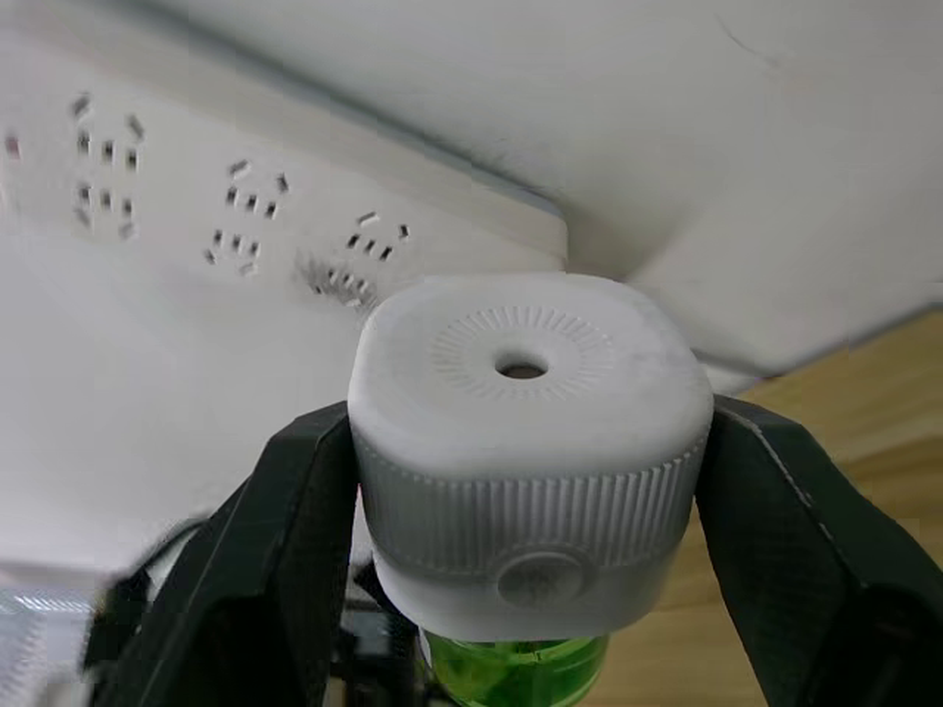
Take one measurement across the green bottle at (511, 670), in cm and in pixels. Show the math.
Real size ≈ 3.2 cm
Edge pixels: (433, 669), (597, 673)
Apparent size = √((597 − 433)² + (673 − 669)²) = 164 px
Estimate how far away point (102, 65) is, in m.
0.139
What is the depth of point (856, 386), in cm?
29.0
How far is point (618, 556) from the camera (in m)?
0.083
